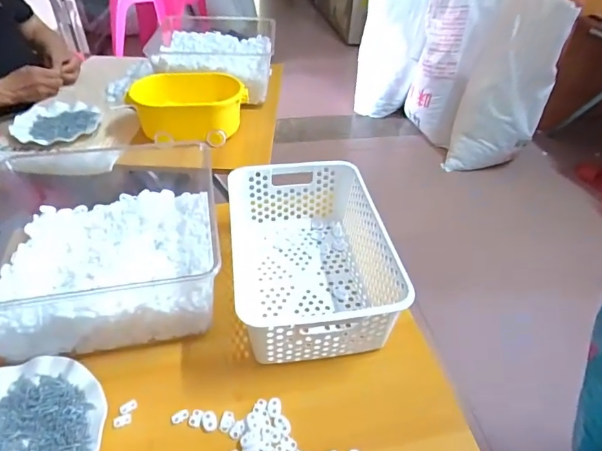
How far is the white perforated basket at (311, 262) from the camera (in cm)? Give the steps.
Edges: (321, 161), (321, 359)
True span ≈ 29.1 cm
Apparent span = 359 - 161 = 198 px
Focal length ≈ 430 px
Distance from the camera = focal length * true span / apparent span = 430 * 29.1 / 198 = 63.2 cm
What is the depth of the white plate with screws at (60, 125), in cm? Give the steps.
Edges: (8, 129), (101, 114)
True span ≈ 21.4 cm
Apparent span = sqrt((101 - 8)^2 + (129 - 114)^2) = 94 px
Distance from the camera = focal length * true span / apparent span = 430 * 21.4 / 94 = 97.9 cm
